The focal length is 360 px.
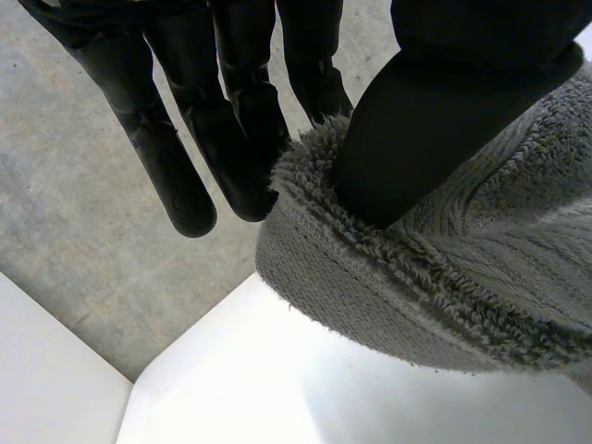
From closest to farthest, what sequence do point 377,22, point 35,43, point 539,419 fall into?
point 539,419 → point 35,43 → point 377,22

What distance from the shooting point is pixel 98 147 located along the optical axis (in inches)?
22.62

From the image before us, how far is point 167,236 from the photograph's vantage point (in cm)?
62.5

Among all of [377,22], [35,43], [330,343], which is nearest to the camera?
[330,343]

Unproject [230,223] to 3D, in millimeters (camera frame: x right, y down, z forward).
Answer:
(-118, -3, 648)

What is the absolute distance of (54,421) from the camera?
1.462 feet

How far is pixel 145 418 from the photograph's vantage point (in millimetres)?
484

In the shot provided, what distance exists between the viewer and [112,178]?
0.587m

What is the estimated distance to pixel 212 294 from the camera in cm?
66.1

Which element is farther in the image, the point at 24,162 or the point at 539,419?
the point at 24,162

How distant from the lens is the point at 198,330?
2.021ft

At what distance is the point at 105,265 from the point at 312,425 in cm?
47.7

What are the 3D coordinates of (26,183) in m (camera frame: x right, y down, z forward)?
(-0.419, -0.064, 0.557)

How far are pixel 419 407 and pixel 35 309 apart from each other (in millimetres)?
597

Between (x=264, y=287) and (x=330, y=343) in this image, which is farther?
(x=264, y=287)

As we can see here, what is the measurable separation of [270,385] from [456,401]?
189 millimetres

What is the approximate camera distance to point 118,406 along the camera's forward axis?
0.556m

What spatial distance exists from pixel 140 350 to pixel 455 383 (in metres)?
0.577

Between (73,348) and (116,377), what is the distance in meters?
0.086

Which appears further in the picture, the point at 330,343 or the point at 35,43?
the point at 35,43

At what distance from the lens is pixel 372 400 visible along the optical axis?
259 millimetres

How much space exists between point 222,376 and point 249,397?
82mm

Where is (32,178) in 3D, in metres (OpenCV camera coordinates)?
(-0.410, -0.073, 0.558)
